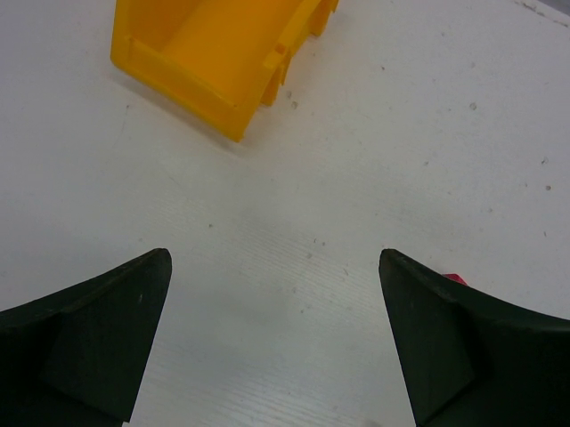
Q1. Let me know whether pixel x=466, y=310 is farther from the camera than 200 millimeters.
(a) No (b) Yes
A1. (a) No

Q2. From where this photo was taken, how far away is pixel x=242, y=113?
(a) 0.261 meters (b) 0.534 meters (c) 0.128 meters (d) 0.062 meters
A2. (a) 0.261 meters

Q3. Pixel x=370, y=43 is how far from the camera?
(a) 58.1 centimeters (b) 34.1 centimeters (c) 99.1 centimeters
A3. (b) 34.1 centimeters

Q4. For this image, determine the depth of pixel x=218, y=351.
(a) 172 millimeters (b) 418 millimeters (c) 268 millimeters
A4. (c) 268 millimeters

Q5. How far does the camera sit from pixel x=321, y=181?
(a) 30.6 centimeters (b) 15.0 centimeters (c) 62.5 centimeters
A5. (a) 30.6 centimeters

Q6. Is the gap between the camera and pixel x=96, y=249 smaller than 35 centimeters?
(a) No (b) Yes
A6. (b) Yes

